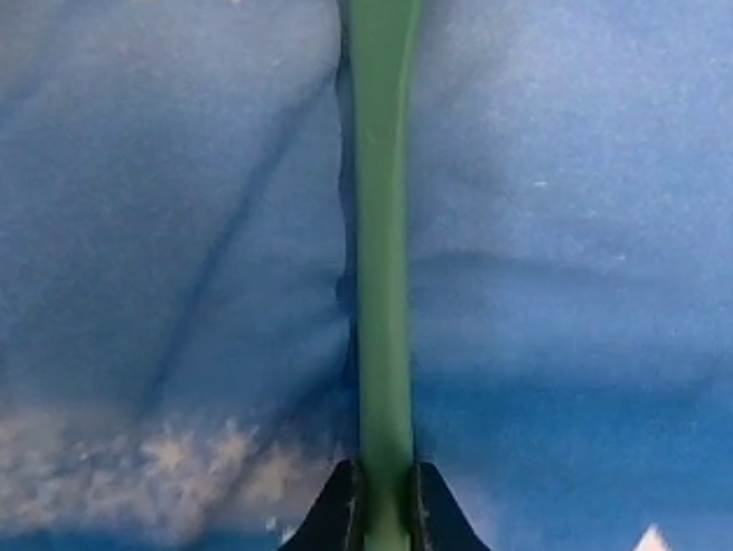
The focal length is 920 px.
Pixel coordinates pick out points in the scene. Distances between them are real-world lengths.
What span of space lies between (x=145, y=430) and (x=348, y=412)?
1.20 inches

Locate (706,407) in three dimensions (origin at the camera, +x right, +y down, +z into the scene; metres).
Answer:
(0.059, 0.023, 0.155)

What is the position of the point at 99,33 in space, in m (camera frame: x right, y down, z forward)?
(-0.032, -0.028, 0.113)

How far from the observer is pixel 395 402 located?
137mm

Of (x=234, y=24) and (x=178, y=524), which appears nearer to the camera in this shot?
(x=234, y=24)

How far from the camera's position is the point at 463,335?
0.140m

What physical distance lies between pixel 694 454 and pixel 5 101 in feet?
0.403

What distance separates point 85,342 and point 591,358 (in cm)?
7.8

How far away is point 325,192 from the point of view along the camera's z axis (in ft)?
0.416

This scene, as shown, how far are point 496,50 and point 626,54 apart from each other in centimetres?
2.0

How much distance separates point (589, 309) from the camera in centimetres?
14.3

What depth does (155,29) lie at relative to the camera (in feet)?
0.377

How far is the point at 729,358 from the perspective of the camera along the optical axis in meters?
0.152

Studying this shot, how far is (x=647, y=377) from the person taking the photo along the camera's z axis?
0.493 ft

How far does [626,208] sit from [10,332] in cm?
9.0

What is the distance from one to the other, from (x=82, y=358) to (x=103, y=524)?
2.7 cm

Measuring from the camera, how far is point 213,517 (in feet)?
0.456

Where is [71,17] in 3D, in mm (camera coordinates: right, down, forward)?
(-35, -30, 112)

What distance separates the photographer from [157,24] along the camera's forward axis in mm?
115
